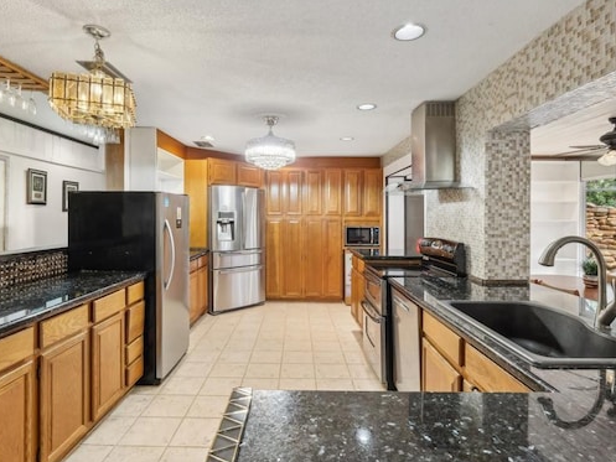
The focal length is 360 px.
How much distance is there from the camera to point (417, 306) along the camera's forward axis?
2234 millimetres

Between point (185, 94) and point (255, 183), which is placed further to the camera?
point (255, 183)

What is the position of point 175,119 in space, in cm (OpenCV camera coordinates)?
(-135, -114, 364)

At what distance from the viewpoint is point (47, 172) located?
14.7ft

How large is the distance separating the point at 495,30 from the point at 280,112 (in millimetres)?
1948

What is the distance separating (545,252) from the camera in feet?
4.87

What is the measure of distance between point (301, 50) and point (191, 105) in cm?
146

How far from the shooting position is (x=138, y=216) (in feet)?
9.40

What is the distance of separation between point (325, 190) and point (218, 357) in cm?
313

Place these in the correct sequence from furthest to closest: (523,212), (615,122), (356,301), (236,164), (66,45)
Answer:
(236,164) > (356,301) > (615,122) > (523,212) > (66,45)

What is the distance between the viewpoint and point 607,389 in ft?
3.09

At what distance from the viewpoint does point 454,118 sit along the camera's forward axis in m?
3.06

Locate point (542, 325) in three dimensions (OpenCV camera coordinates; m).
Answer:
(1.21, 0.48, 1.92)

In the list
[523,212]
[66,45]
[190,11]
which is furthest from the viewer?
[523,212]

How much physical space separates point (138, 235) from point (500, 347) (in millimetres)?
2573

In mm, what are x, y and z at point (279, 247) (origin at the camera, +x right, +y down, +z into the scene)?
(-454, 246, 5713)

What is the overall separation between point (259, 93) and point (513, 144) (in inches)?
75.8

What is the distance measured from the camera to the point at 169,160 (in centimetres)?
474

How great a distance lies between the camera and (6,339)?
1.49 meters

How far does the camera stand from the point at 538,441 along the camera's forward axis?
69cm

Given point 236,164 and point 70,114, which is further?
point 236,164

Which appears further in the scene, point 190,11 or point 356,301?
point 356,301

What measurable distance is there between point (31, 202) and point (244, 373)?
129 inches
